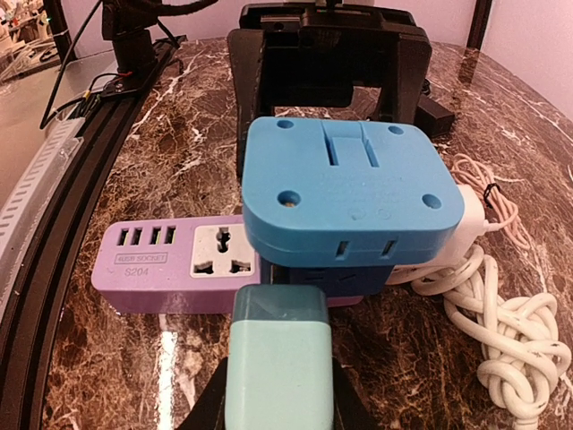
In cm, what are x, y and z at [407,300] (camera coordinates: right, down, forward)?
(7.9, 5.2, 17.2)

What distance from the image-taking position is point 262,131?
3.85 inches

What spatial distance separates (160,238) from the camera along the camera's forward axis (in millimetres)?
167

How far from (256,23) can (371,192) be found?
12.5 centimetres

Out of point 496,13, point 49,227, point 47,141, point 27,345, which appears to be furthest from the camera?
point 496,13

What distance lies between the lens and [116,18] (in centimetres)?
31.9

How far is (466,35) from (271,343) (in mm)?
893

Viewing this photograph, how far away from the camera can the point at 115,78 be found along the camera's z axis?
39.5 cm

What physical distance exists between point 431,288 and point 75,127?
0.406m

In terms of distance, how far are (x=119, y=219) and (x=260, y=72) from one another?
0.161 m

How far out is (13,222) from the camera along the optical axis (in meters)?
0.215

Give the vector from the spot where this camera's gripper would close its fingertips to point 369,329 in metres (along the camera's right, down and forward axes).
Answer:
(0.051, 0.012, 0.068)

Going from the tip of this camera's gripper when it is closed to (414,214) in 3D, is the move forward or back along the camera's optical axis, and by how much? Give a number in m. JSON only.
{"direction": "back", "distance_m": 0.017}

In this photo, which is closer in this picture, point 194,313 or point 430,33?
point 194,313

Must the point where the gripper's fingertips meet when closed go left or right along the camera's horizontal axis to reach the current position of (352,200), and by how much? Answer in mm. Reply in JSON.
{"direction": "right", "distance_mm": 19}

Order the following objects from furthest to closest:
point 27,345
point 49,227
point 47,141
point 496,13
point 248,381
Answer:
point 496,13 > point 47,141 > point 49,227 > point 27,345 > point 248,381

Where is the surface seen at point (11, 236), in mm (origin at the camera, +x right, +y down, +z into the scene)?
(-241, 19, 204)

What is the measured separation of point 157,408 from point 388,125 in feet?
0.560

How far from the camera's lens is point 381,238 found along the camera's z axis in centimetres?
7.6

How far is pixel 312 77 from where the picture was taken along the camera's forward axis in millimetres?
163

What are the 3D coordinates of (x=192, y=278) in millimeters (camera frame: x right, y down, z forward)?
(-44, 32, 152)

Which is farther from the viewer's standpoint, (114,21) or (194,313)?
(114,21)

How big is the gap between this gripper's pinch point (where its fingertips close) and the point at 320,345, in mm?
33

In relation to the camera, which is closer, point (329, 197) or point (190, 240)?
point (329, 197)

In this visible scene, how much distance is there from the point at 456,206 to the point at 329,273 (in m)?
0.046

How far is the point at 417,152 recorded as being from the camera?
0.305 ft

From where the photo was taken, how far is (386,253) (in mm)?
82
